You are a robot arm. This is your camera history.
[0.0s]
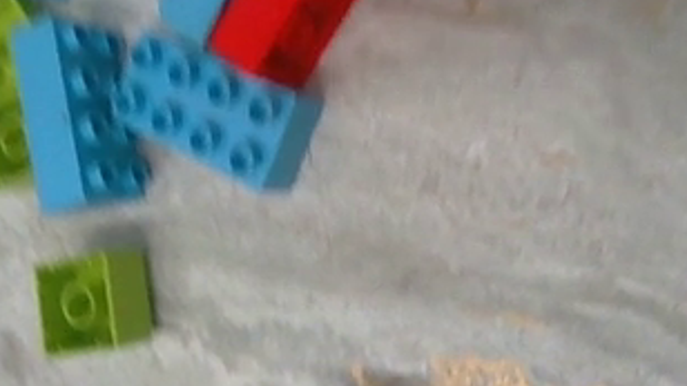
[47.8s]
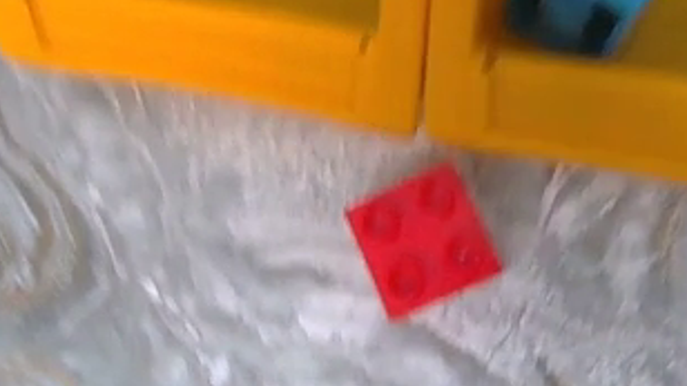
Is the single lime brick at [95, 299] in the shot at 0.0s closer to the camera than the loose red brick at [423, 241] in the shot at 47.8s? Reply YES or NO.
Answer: NO
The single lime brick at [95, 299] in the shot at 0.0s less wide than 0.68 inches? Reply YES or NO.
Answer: NO
